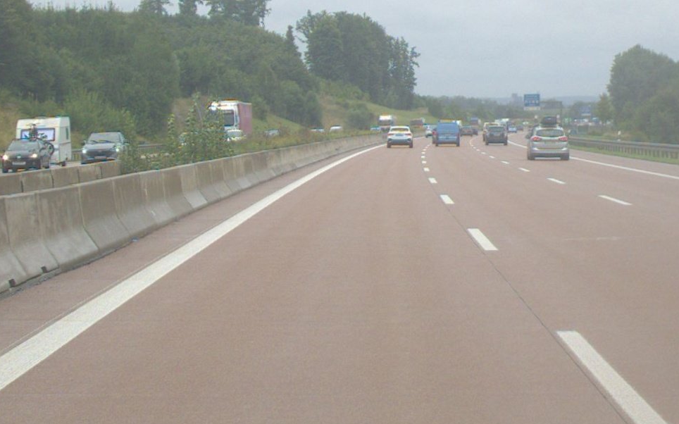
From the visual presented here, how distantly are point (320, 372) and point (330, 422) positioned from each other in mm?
2491

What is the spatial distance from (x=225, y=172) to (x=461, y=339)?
99.6 ft

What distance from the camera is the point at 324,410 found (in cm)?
1276

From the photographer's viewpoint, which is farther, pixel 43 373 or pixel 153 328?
pixel 153 328

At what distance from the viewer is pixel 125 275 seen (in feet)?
77.6

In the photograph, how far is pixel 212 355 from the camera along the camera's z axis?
15.8 meters

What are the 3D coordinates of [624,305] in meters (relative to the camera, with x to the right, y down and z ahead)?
(2.37, 0.77, 20.05)

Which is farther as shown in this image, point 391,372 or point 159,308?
point 159,308

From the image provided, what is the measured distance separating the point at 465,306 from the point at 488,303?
0.36 metres

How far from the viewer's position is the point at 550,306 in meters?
19.7

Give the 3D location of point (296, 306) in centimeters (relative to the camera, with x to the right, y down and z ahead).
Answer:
(-35, 76, 1961)

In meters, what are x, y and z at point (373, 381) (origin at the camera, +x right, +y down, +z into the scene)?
(0.20, 0.99, 14.21)

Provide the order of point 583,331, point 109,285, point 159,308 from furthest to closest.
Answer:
point 109,285 > point 159,308 > point 583,331

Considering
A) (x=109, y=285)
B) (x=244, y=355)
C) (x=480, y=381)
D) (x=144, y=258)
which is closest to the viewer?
(x=480, y=381)

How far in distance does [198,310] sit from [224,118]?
38734 millimetres

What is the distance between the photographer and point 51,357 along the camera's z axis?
1557cm

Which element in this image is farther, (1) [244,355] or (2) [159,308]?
(2) [159,308]

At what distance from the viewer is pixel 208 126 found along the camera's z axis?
57727 mm

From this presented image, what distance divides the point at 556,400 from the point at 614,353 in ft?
9.17

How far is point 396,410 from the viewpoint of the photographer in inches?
503

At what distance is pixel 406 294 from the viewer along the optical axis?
21.1 metres

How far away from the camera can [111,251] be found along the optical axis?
2717cm

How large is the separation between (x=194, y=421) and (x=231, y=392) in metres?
1.39
